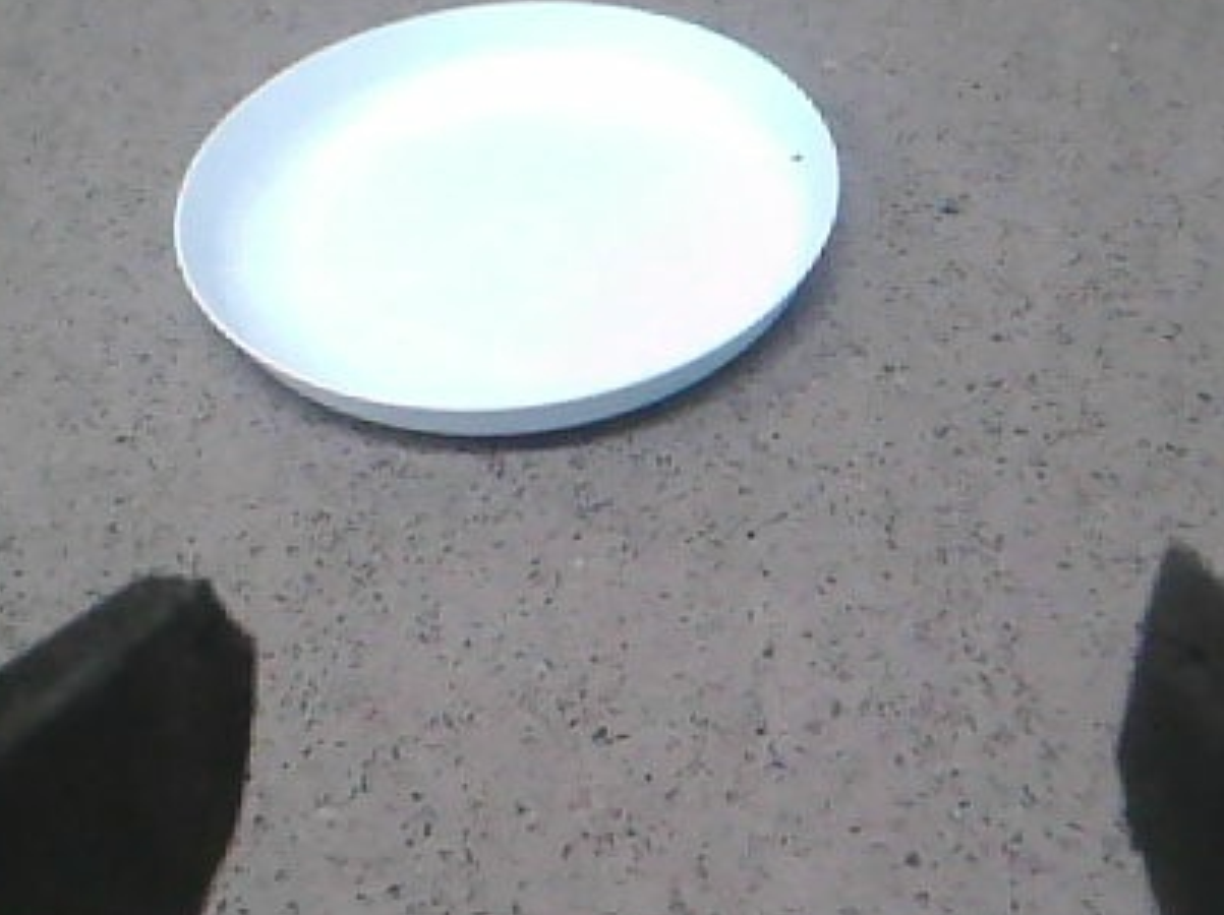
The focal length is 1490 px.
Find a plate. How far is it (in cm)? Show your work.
Pixel: (511, 215)
Edges: (175, 219), (837, 219)
Size in the image = 837 - 175 = 662 px
True size: about 18.3 cm
Depth = focal length * true size / size in the image = 1490 * 18.3 / 662 = 41.2 cm
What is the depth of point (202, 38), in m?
0.523
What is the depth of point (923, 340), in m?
0.400
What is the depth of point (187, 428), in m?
0.386
